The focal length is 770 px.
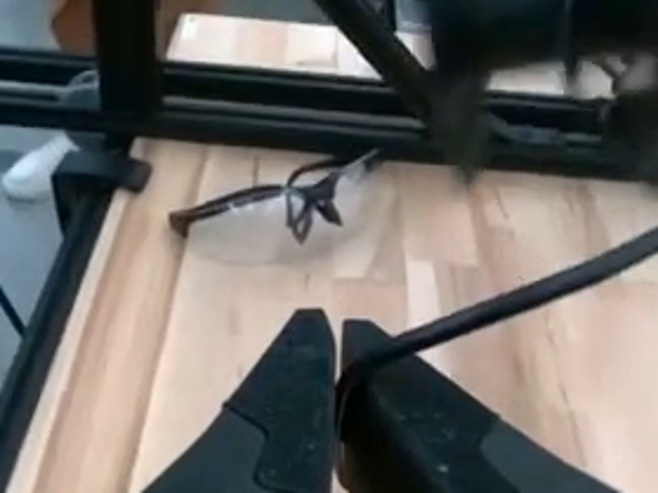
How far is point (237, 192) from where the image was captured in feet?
1.511

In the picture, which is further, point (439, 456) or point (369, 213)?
point (369, 213)

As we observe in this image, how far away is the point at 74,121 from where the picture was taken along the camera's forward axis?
50.8cm

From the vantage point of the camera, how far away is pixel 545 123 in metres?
0.559

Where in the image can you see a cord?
(571,279)

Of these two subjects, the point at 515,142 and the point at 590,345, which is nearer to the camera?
the point at 590,345

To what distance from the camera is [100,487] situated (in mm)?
336

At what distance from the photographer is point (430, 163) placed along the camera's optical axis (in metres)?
0.531

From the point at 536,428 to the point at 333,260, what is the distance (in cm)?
14.4

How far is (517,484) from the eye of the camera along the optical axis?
64 mm

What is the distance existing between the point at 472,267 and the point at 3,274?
1150 millimetres

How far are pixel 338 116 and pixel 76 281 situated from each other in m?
0.219

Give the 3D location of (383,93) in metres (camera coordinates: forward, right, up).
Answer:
(0.548, 0.038, 0.110)

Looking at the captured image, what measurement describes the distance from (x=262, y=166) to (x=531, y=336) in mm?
203

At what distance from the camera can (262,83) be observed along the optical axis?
548 mm

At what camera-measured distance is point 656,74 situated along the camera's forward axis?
1.647 feet

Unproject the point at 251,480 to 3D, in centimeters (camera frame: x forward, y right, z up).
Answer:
(6.2, -0.6, -1.9)

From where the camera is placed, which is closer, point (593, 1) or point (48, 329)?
point (593, 1)
